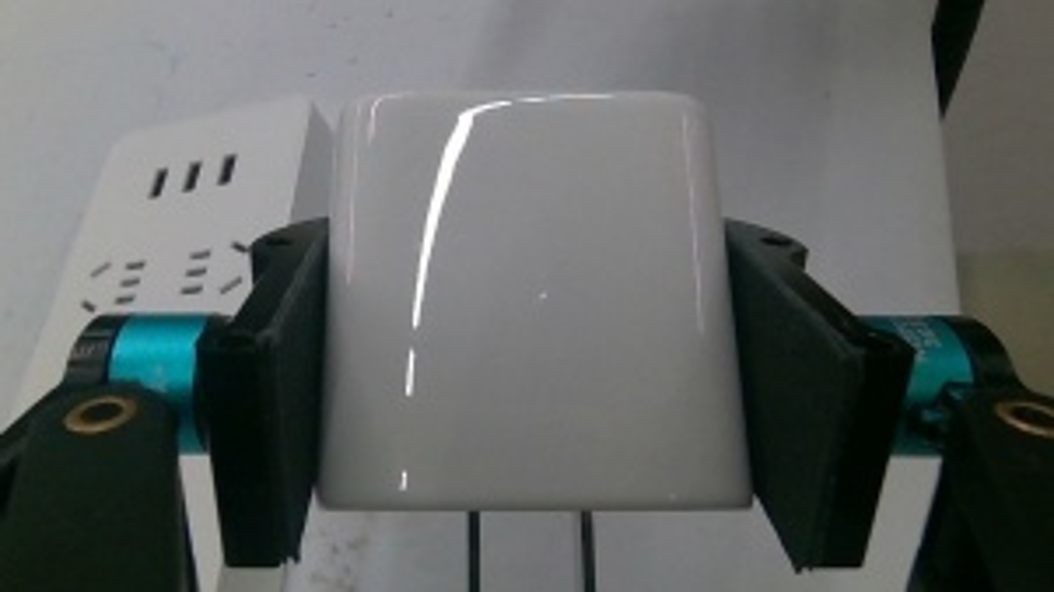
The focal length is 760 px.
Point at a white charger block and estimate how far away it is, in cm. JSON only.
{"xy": [530, 376], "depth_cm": 7.5}
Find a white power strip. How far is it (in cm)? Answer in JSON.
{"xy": [208, 183], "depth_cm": 25.7}
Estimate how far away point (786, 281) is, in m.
0.072
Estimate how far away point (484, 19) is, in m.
0.302
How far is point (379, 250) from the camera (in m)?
0.079
